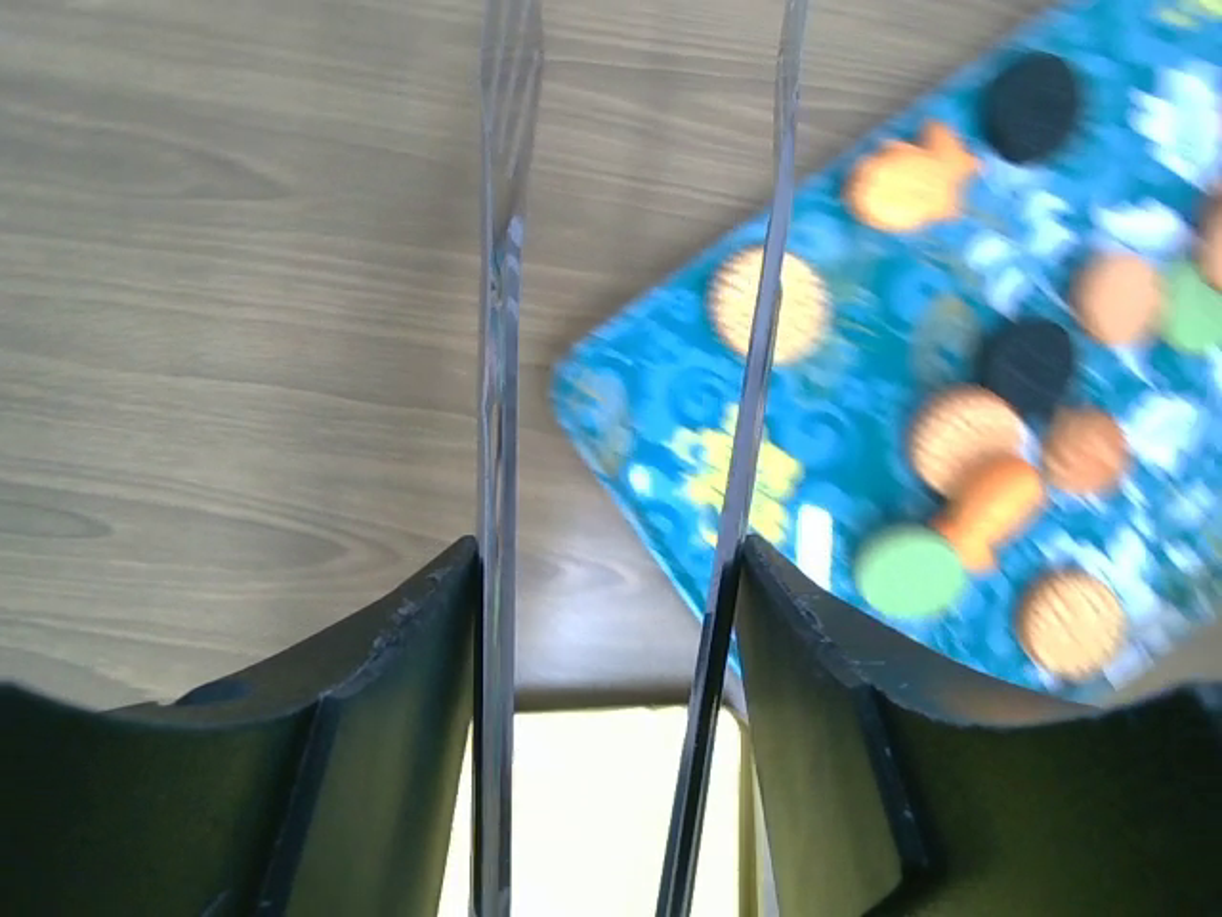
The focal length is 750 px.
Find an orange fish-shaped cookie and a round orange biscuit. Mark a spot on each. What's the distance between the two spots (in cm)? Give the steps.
Orange fish-shaped cookie: at (905, 186), depth: about 30.5 cm
Round orange biscuit: at (965, 428), depth: about 31.2 cm
Gap in the image plane: about 10.3 cm
Depth gap = 31.2 - 30.5 = 0.7 cm
Straight-line distance = sqrt(gap in the image plane^2 + depth gap^2) = sqrt(10.3^2 + 0.7^2) = 10.3 cm
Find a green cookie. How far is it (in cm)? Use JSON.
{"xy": [909, 577], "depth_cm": 31.7}
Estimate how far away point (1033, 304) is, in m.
0.331
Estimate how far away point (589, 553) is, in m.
0.324
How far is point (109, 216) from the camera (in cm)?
29.3
